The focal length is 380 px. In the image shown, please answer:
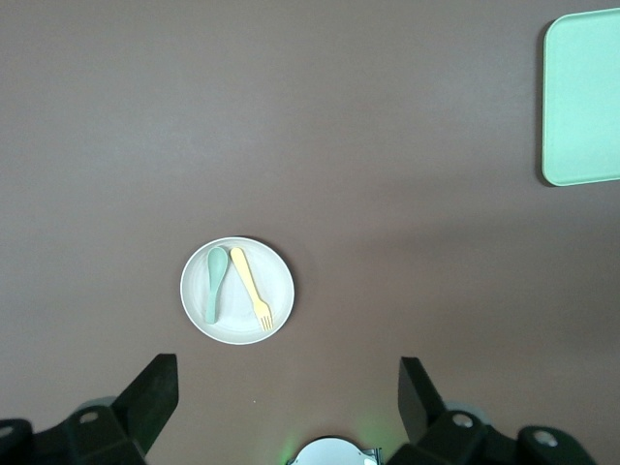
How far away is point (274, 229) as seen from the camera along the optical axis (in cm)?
65.6

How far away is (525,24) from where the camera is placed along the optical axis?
1.937 ft

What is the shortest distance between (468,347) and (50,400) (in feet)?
2.650

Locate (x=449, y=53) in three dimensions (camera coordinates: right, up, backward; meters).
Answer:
(0.220, 0.294, -0.598)

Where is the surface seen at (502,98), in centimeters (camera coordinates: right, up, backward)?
(31.2, 22.8, -61.3)

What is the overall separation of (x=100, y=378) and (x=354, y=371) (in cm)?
48.5

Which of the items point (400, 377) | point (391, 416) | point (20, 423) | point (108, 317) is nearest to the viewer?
point (20, 423)

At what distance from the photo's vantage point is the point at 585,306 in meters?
0.691

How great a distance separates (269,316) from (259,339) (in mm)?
45

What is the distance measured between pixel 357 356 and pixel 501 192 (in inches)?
15.39

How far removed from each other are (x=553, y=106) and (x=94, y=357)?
3.041 ft

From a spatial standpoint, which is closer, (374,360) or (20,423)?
(20,423)

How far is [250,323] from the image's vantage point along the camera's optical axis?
2.260ft

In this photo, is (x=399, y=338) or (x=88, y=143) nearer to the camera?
(x=88, y=143)

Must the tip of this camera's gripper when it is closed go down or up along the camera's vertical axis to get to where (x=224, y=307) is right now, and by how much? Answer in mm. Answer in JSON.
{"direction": "down", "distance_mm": 67}

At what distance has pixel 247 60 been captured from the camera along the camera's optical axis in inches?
23.50

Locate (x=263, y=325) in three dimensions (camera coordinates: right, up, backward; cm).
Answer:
(-8.9, -16.3, -68.5)

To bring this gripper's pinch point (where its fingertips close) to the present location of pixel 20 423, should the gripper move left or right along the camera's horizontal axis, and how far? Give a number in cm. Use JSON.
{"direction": "left", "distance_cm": 6.7}

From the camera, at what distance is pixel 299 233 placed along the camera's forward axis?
2.157ft

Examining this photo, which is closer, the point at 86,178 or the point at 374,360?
the point at 86,178

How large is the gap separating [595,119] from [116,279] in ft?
2.844

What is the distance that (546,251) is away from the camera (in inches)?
26.31

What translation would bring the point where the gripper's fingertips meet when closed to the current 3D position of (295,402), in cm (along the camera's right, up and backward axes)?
(-2.3, -26.0, -56.2)

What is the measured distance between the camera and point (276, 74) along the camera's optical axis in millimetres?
602

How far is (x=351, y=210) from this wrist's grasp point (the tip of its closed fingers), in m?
0.503

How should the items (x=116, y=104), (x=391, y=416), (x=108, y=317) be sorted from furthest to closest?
(x=391, y=416) > (x=108, y=317) > (x=116, y=104)

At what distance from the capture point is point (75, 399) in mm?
720
